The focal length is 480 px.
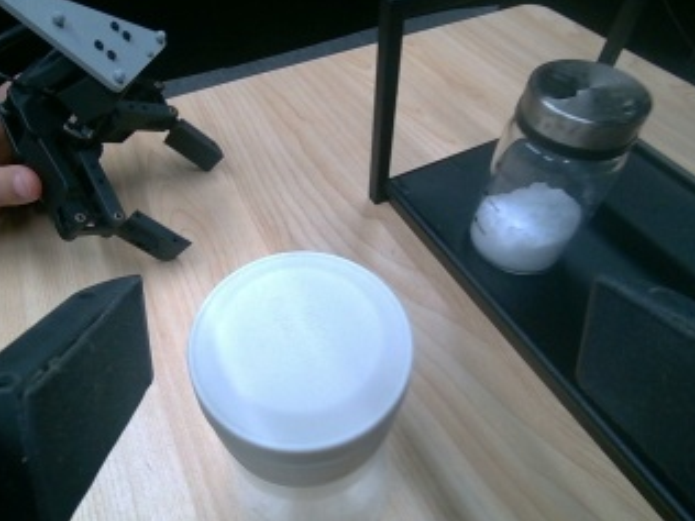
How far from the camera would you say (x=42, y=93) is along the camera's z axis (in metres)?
0.262

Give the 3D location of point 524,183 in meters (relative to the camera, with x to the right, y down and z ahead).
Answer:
(0.092, -0.040, 0.255)

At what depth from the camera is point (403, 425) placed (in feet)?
0.836

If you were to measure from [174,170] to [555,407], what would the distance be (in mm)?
319

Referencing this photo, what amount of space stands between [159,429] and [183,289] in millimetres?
93

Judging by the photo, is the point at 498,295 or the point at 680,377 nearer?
the point at 680,377

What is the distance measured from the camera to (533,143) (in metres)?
0.241

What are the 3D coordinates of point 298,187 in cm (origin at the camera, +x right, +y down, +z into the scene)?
(-3.9, -5.7, 37.3)

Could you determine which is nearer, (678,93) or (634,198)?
(634,198)

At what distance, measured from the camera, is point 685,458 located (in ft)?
0.241

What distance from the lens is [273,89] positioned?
1.534 ft

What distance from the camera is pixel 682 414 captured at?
0.241ft

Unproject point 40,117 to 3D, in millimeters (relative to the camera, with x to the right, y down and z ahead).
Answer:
(-176, -82, 262)

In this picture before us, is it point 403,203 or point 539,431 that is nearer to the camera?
point 539,431

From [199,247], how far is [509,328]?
0.209 meters

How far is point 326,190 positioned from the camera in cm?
37.3

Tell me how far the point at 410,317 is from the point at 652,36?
168.8 centimetres

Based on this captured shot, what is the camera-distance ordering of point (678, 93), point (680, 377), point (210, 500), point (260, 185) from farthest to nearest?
point (678, 93), point (260, 185), point (210, 500), point (680, 377)

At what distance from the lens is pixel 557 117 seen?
22.7cm

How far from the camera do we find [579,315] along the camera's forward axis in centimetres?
28.9

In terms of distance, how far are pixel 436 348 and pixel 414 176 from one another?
0.141 metres

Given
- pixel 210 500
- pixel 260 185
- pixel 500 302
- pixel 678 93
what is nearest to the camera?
pixel 210 500

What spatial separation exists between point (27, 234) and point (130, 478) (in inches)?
8.07
